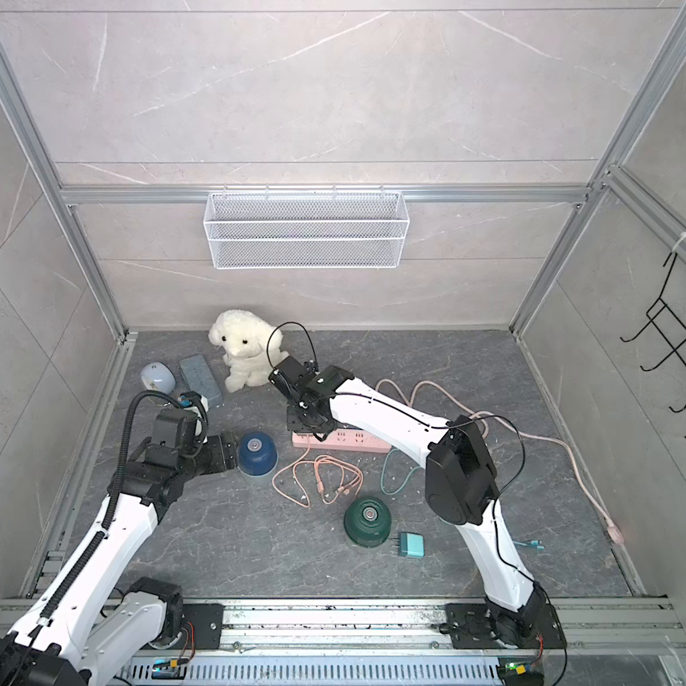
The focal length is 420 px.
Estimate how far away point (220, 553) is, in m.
0.838
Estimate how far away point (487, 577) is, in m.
0.638
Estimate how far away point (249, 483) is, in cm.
92.0
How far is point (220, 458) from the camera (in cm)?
71.9
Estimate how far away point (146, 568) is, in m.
0.820
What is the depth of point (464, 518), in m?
0.552
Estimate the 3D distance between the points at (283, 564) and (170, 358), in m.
0.633
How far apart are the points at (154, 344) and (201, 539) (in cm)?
58.7
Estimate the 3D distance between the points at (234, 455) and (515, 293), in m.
0.924
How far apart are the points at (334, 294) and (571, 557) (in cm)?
81.0
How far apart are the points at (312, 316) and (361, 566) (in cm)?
69.3
